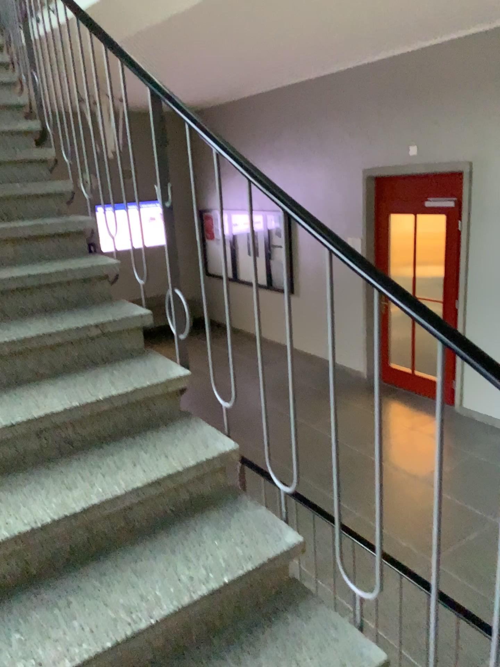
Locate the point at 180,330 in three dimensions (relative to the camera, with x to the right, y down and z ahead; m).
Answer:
(-0.24, 0.02, 1.94)

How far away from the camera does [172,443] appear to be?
175 centimetres

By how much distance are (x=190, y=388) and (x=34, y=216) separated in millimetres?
1199

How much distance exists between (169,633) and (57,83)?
251 centimetres

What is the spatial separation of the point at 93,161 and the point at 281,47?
9.60 ft

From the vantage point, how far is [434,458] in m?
1.11

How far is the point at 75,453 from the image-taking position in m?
1.71

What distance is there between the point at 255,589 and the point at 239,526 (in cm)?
17

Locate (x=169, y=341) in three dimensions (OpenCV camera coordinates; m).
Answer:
(-0.31, 0.06, 2.14)

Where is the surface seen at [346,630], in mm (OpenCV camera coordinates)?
(248, 773, 1405)

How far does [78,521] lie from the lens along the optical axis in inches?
56.4

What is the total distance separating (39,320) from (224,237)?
0.90 metres

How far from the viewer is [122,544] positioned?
1.52 m

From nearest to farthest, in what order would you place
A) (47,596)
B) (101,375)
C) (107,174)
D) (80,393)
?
(47,596)
(80,393)
(101,375)
(107,174)

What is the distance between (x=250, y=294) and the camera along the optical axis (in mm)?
1521

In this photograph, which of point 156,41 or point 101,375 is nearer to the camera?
point 101,375

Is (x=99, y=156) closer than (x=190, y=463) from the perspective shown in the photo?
No

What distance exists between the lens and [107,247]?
2084 mm

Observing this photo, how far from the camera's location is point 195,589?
4.42ft

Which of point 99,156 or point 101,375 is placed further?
point 99,156

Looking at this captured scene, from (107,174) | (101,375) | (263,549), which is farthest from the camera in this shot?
(107,174)

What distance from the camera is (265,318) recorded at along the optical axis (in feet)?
4.90

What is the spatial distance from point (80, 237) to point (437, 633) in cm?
260
